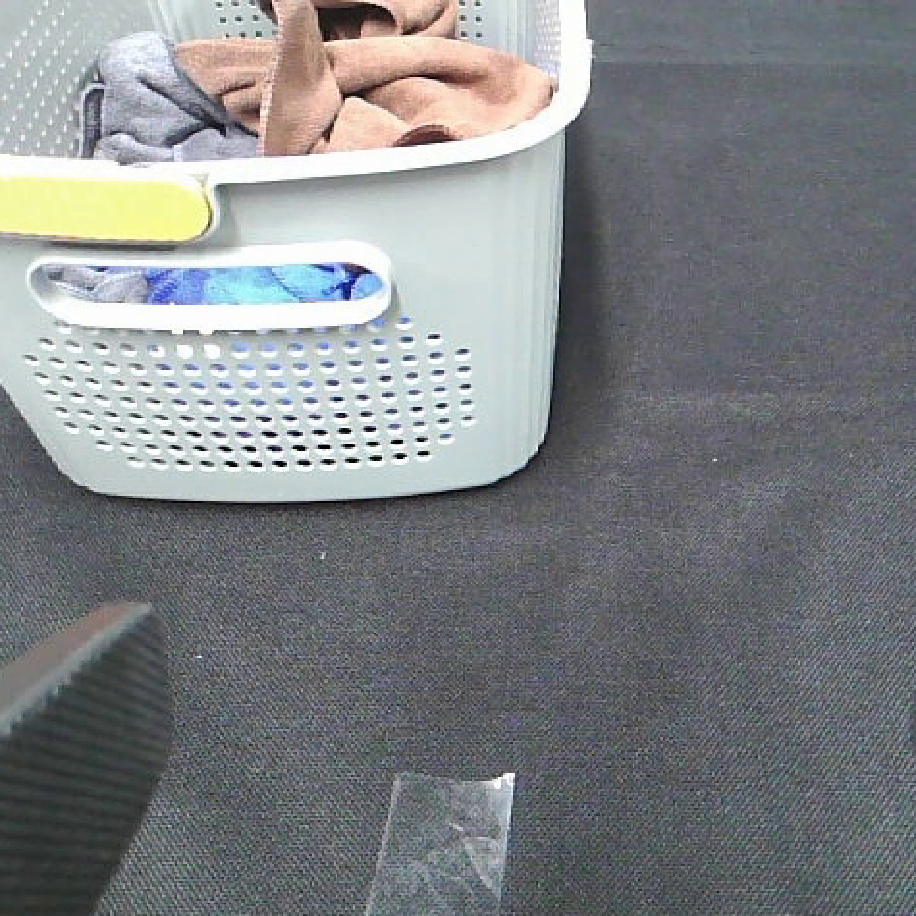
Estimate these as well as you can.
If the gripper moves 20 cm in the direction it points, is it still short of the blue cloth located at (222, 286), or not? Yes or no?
yes
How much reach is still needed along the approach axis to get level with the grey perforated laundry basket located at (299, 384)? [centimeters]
24.9 cm
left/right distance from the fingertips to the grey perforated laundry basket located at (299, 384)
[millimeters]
92 mm to the left
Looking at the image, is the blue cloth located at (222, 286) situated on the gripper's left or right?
left
